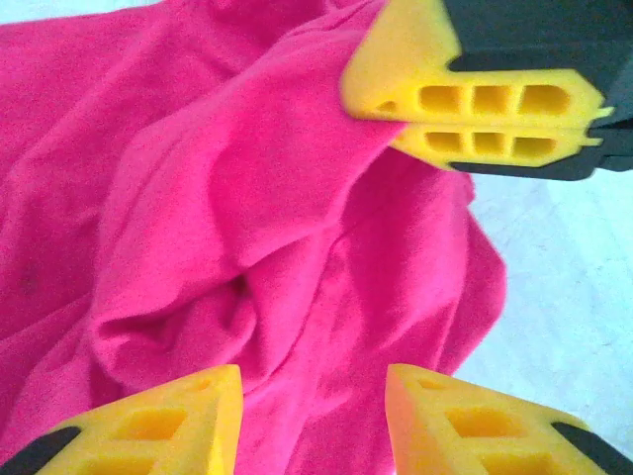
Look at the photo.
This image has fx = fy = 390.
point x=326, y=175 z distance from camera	4.8 in
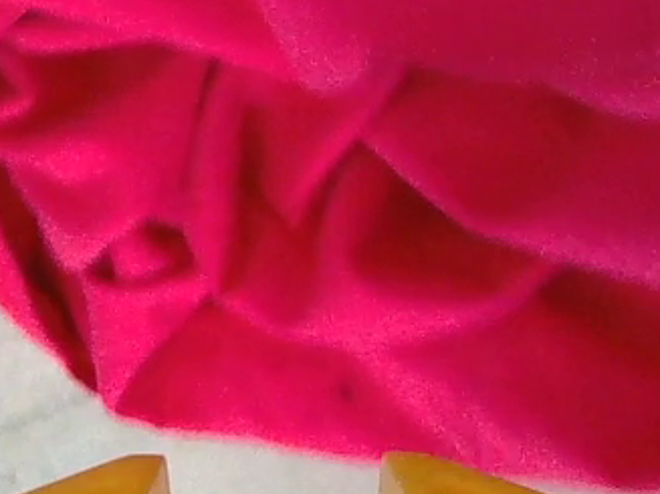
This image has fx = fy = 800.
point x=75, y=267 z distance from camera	6.7 in
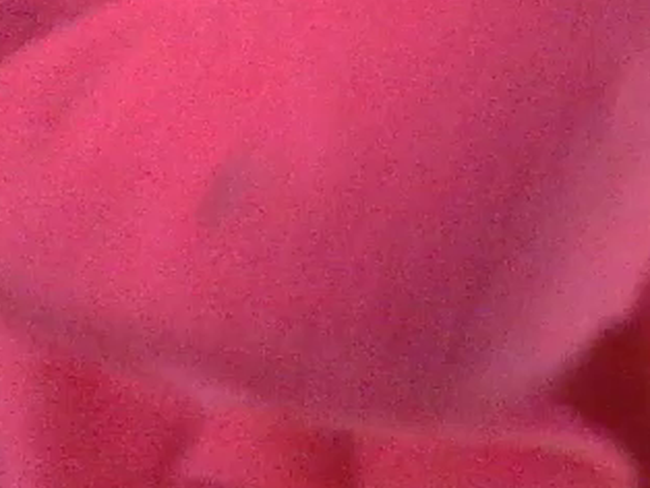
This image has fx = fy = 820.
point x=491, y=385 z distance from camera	3.2 in
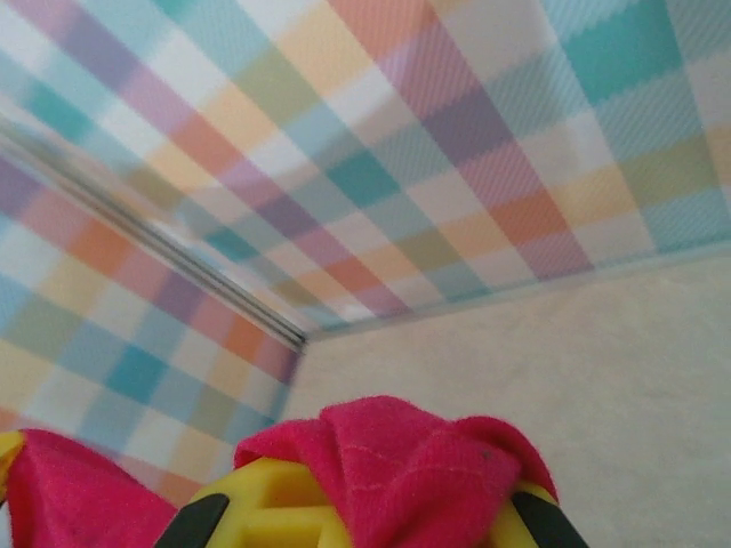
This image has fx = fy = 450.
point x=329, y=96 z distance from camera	22.3 in
